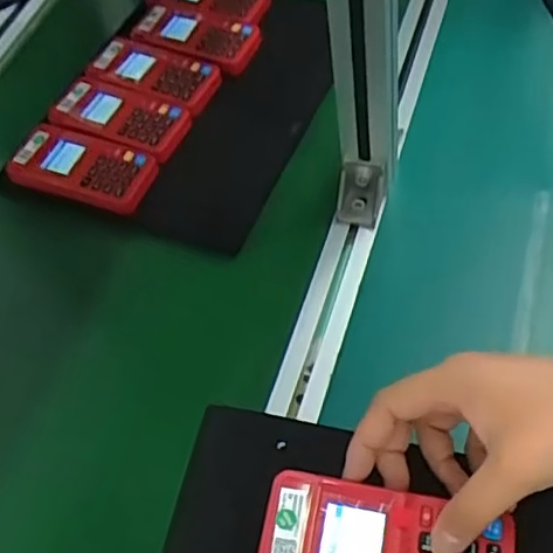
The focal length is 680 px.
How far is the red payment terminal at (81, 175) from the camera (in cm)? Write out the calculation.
Edges: (15, 151), (149, 189)
True size: about 12.1 cm
Size in pixels = sqrt((149 - 15)^2 + (189 - 151)^2) = 139 px
Distance from the camera = focal length * true size / size in pixels = 680 * 12.1 / 139 = 59.2 cm
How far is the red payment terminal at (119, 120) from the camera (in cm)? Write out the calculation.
Edges: (63, 95), (184, 138)
True size: about 11.8 cm
Size in pixels = sqrt((184 - 63)^2 + (138 - 95)^2) = 128 px
Distance from the camera = focal length * true size / size in pixels = 680 * 11.8 / 128 = 62.7 cm
